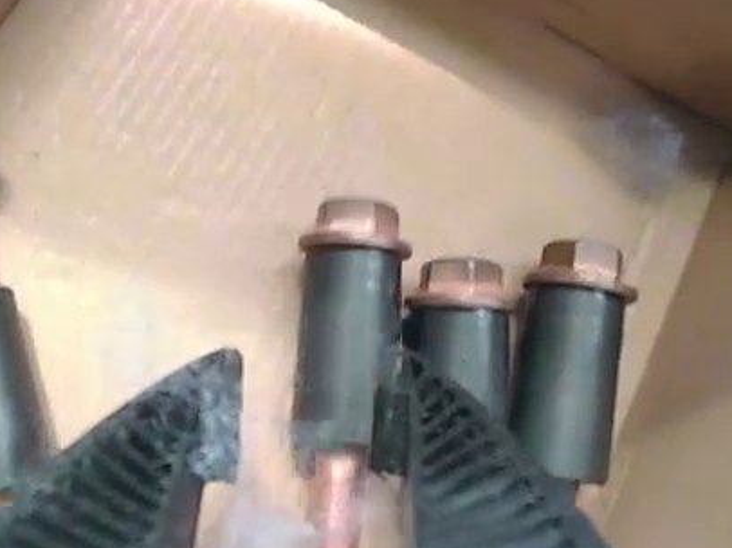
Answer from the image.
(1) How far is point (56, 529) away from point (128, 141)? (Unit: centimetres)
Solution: Roughly 9.1 cm.
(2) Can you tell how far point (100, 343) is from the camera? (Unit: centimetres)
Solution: I'd estimate 15.0 cm.
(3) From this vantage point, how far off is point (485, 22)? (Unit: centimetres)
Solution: 17.8 cm or so.
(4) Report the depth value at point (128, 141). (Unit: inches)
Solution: It's 6.3 in away.
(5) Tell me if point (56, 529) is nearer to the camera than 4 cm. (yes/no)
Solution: No
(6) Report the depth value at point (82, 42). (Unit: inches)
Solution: Depth: 6.4 in.
